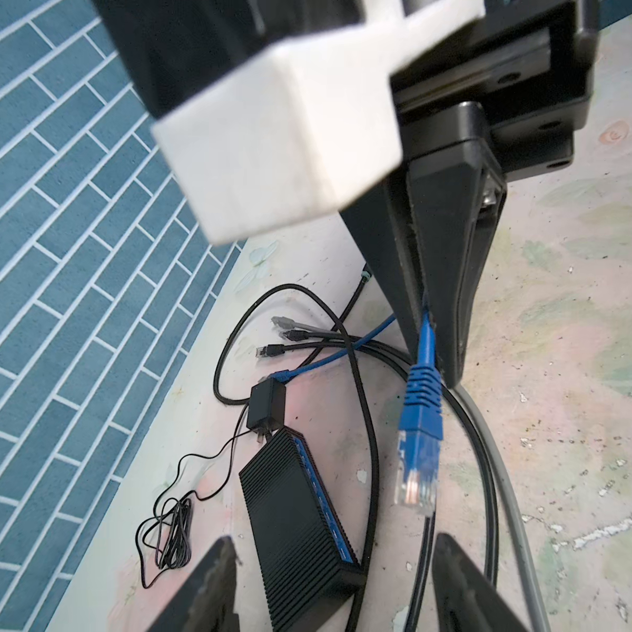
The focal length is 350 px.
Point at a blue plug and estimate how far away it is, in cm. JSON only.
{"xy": [423, 400], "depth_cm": 11.4}
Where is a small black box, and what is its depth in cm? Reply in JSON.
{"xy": [310, 569], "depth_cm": 24.6}
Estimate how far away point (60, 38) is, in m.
0.527
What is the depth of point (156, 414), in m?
0.599
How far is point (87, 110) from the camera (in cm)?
54.8
